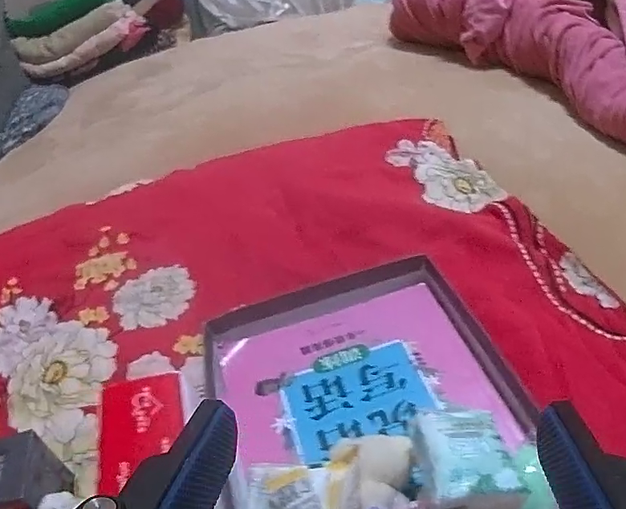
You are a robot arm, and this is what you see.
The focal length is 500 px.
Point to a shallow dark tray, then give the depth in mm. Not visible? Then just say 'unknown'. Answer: <314, 293>, 476 millimeters
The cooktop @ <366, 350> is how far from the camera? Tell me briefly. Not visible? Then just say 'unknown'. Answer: unknown
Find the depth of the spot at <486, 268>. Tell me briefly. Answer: Maybe 474 millimeters.
